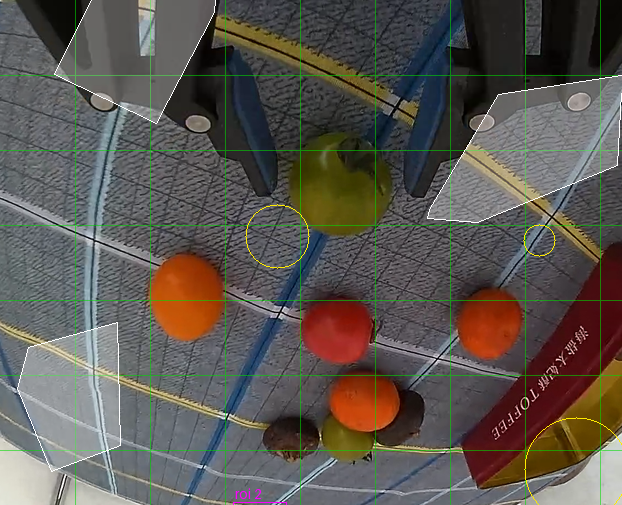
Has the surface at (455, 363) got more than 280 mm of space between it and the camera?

nope

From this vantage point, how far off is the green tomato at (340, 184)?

106 mm

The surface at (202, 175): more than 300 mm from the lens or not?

nope

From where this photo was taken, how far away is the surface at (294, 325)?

174 mm

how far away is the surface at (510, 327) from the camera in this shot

146 mm

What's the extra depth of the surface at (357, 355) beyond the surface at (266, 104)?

32 mm

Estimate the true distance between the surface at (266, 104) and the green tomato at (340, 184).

45 mm

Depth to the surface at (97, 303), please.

166 mm

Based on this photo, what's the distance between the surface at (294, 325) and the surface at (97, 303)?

115 mm

